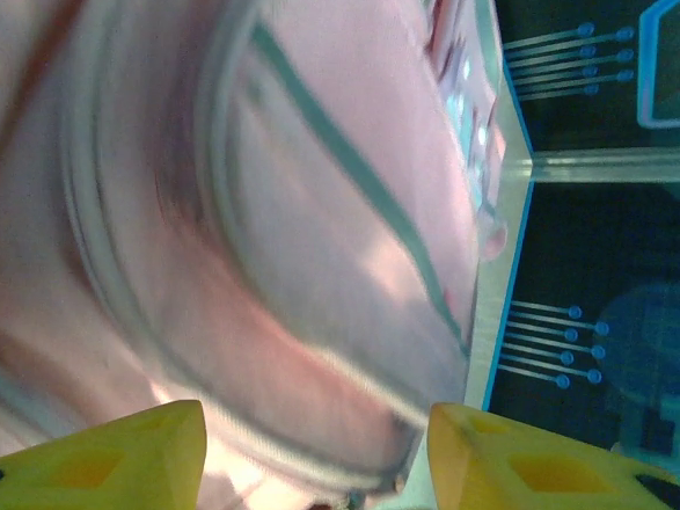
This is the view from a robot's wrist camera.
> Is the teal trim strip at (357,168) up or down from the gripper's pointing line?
up
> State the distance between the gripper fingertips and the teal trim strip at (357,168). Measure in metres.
0.104
